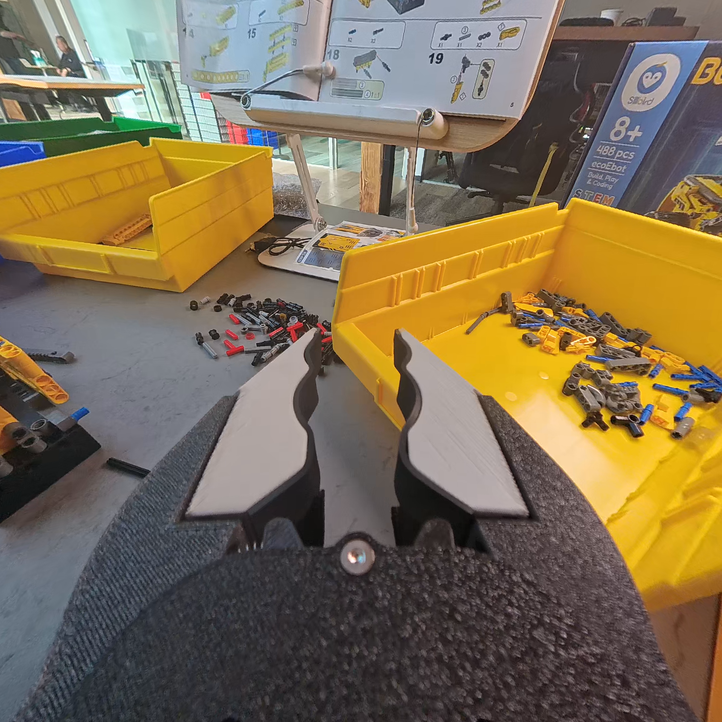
- Tell me if the point at (719, 81) is beyond 10 cm from the camera. (Y/N)
- Y
- Identify whichever of the point at (96, 469) and the point at (187, 720) lies farther from the camera.
- the point at (96, 469)
- Tell me the distance from the viewpoint to the point at (622, 438).
- 21.8 cm
- From where the camera sits, does the point at (14, 707) lie nearer than the point at (257, 684)? (Y/N)
- N
- Estimate the distance from the camera to the point at (583, 513).
- 6.2 cm
- Distance between the point at (622, 438) and the point at (583, 513) please
- 21.3 cm
